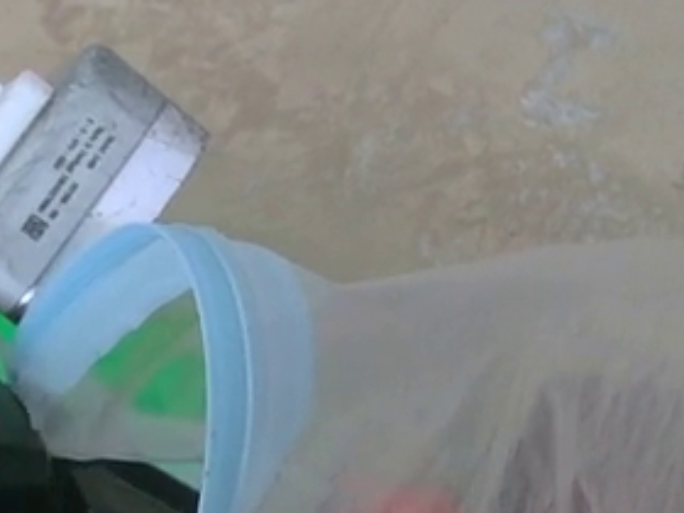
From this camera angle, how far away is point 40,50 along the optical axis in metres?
0.50

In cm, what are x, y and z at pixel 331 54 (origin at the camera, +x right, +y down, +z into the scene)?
(-0.7, -9.4, 46.3)

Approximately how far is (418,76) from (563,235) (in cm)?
10.0

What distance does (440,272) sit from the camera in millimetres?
403

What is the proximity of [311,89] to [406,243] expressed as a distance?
9.3cm

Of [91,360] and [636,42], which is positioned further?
[636,42]

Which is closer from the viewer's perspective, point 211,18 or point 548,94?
point 548,94

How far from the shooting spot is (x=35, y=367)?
0.15 meters

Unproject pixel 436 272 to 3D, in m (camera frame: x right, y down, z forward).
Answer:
(0.037, 0.007, 0.403)

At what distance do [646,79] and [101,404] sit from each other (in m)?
0.33

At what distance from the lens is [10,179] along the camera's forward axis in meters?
0.13

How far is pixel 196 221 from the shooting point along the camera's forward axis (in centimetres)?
44.3

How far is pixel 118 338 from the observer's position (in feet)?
0.48

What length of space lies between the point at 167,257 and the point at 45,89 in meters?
0.03

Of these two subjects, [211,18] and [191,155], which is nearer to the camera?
[191,155]

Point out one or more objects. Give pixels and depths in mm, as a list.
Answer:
- zip-top bag (621,438): 363 mm

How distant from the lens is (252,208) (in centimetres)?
43.9

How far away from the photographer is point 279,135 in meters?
0.45
